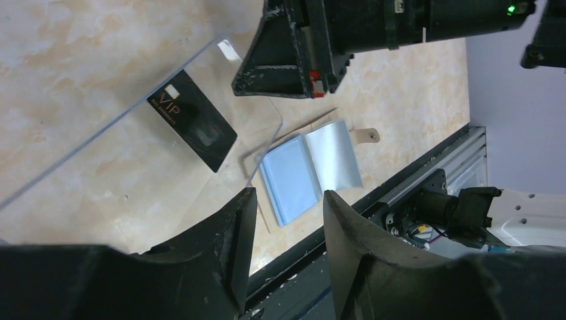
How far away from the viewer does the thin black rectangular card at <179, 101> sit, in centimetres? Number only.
25.9
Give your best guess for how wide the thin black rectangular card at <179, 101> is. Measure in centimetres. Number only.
4.1
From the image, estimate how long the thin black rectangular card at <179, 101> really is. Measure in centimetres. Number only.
8.4
